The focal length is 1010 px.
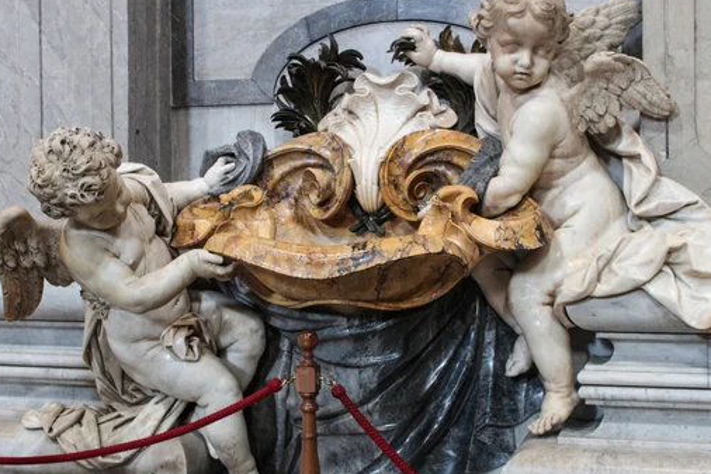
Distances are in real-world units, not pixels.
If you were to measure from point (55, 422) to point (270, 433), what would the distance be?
725 millimetres

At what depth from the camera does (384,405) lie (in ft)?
11.2

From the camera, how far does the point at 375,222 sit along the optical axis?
3.55 metres

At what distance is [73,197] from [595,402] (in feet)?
5.58

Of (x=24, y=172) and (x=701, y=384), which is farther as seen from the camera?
(x=24, y=172)

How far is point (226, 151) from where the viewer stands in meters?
3.64

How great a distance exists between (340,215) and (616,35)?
1.12 m

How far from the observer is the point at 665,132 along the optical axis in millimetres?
3294

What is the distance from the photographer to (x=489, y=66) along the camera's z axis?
344 cm

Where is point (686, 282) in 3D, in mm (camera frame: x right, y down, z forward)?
(974, 132, 2961)

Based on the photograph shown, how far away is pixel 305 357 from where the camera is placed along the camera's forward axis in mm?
2933

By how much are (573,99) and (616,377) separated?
2.88 feet

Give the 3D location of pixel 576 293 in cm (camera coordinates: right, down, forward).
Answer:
(66, 17, 301)

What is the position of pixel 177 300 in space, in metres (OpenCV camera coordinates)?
(-0.59, 0.21, 3.39)

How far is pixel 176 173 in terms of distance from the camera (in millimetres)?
4248

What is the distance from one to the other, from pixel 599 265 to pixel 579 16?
33.0 inches

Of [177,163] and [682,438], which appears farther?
[177,163]

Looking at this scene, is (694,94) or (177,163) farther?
(177,163)

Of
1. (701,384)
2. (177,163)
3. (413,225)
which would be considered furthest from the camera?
(177,163)

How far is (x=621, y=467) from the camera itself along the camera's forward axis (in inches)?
115

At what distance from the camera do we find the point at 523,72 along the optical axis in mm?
3164

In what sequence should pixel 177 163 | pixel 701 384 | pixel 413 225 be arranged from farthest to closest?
pixel 177 163
pixel 413 225
pixel 701 384

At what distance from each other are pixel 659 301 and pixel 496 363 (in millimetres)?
672
